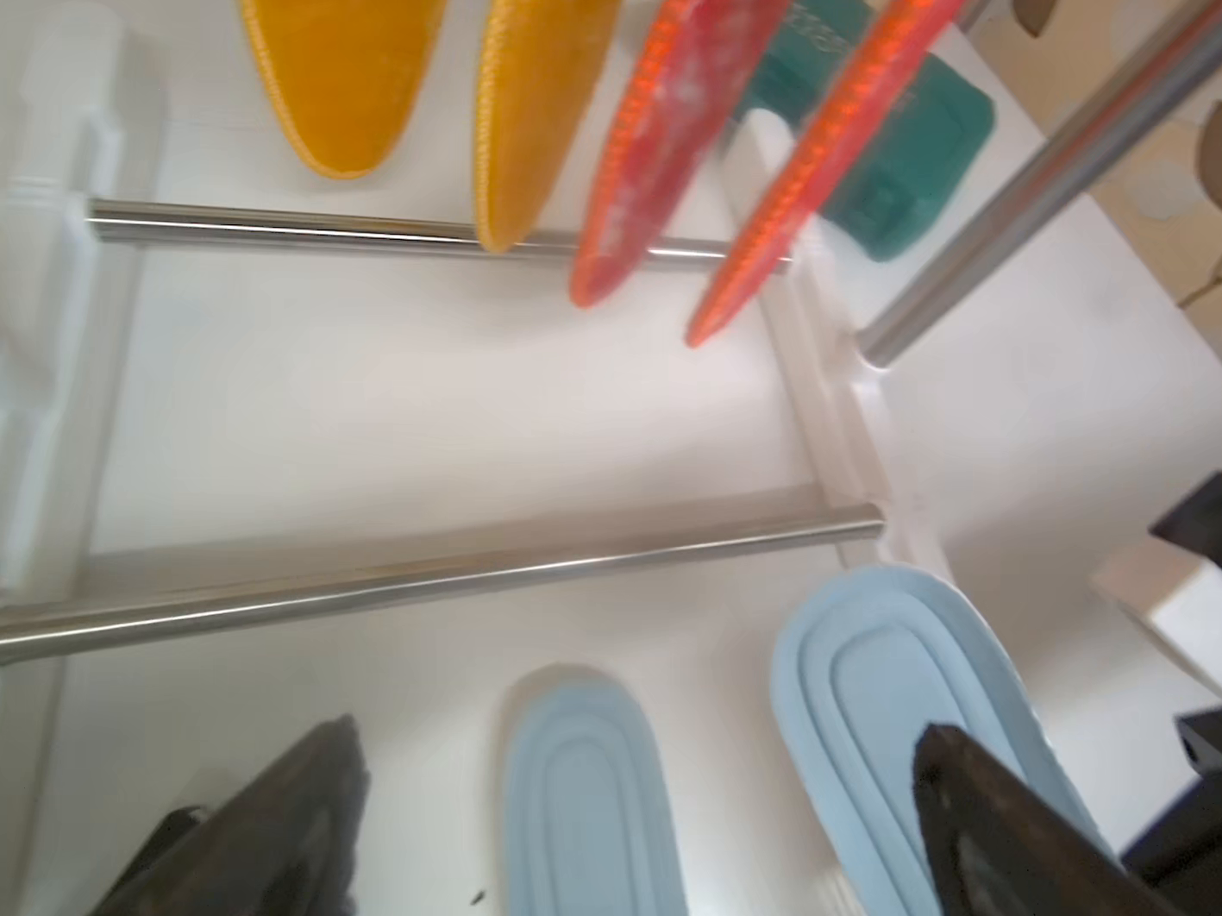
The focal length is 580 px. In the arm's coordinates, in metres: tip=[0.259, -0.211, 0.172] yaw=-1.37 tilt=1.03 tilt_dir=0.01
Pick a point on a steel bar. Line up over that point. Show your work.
Steel bar: pixel (1030, 201)
Spot straight below the gripper: (520, 773)
Error right in the picture ≈ 0.156 m
Error up in the picture ≈ 0.179 m
Picture right, in the arm's axes = (cos(yaw), sin(yaw)) = (cos(-1.37), sin(-1.37)) = (0.199, -0.980)
Picture up, in the arm's axes = (-sin(yaw), cos(yaw)) = (0.980, 0.199)
Move = error right × picture right + error up × picture up = 0.156 × (0.199, -0.980) + 0.179 × (0.980, 0.199) = (0.206, -0.117) m
New position = tip + move = (0.259, -0.211) + (0.206, -0.117) = (0.465, -0.328) m
Distance to move = √(0.206² + (-0.117)²) = 0.237 m
Lined up already (within 0.02 m)? 0.237 ≥ 0.02, so no
